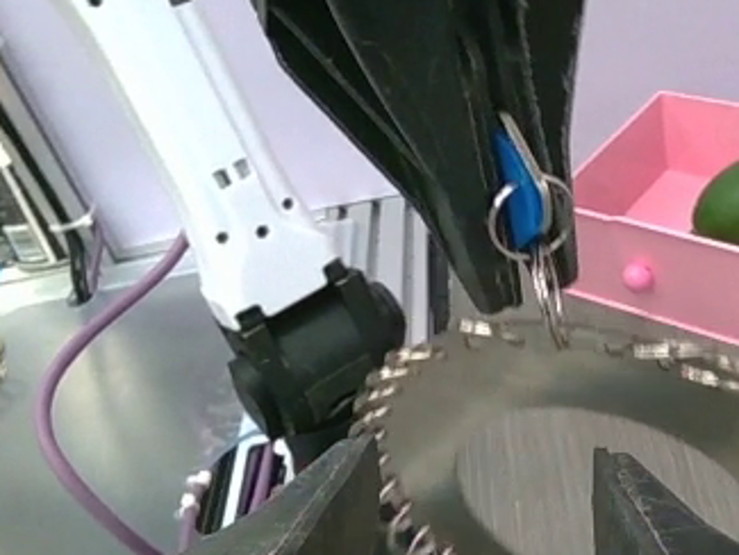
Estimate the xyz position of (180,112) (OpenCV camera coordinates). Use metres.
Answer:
(-0.080, -0.071, 0.411)

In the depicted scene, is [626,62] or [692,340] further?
[626,62]

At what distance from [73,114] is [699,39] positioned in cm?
49.9

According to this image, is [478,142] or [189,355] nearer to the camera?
[478,142]

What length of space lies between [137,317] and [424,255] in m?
0.236

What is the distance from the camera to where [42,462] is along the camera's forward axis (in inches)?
24.82

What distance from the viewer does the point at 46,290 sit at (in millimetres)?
817

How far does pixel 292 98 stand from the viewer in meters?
0.745

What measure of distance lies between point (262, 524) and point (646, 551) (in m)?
0.045

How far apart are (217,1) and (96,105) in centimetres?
13.4

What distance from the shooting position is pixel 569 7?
156mm

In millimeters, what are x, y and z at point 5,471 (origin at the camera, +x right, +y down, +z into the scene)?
(-246, 134, 634)

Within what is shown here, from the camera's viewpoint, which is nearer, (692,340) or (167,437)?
(692,340)

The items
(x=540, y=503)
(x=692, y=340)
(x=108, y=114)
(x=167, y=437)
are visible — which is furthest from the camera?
(x=108, y=114)

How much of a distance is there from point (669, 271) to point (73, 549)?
0.406 m

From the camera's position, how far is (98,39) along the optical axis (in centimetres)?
39.6

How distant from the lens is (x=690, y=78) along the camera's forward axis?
27.85 inches

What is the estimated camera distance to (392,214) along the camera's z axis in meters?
0.775

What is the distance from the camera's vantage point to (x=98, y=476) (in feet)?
1.988

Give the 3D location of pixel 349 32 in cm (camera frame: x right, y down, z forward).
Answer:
(-0.3, -3.8, 14.4)

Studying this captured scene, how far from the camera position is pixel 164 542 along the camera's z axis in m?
0.542

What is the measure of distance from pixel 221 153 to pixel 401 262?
0.313 metres

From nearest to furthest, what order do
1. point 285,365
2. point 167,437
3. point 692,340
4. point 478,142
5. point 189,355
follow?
point 478,142 < point 285,365 < point 692,340 < point 167,437 < point 189,355
